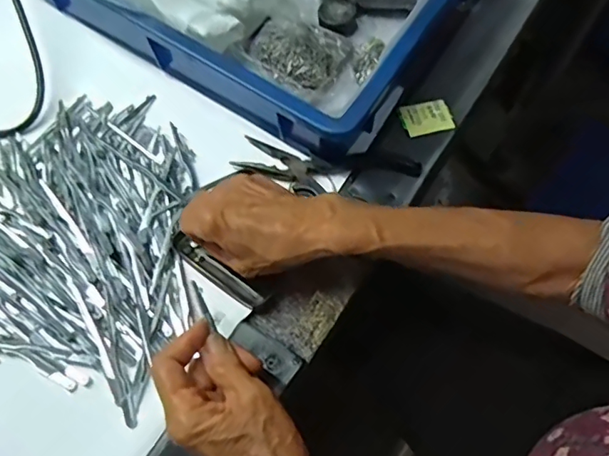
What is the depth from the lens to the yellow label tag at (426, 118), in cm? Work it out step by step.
Edge pixels: (401, 123), (450, 113)
Actual span parallel to the image plane ≈ 4.6 cm
Apparent span = √((450 − 401)² + (123 − 113)²) = 50 px
Focal length ≈ 510 px
Distance from the camera = focal length × actual span ÷ apparent span = 510 × 4.6 ÷ 50 = 46.9 cm
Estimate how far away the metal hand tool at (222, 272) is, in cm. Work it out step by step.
Edge pixels: (172, 242), (270, 298)
Actual span parallel to the image plane ≈ 9.0 cm
Apparent span = √((270 − 172)² + (298 − 242)²) = 113 px
Distance from the camera = focal length × actual span ÷ apparent span = 510 × 9.0 ÷ 113 = 40.6 cm
